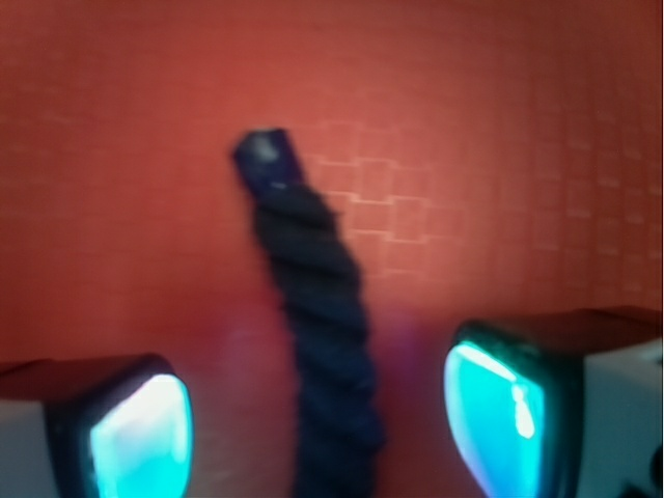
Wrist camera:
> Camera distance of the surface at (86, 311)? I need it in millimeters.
80 millimeters
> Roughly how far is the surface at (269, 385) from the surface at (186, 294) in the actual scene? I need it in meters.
0.029 meters
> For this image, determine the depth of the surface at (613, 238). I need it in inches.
3.2 inches
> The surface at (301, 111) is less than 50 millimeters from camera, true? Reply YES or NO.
NO
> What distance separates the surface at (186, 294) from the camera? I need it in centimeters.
8.1 centimeters
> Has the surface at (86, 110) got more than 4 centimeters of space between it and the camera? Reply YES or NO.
YES
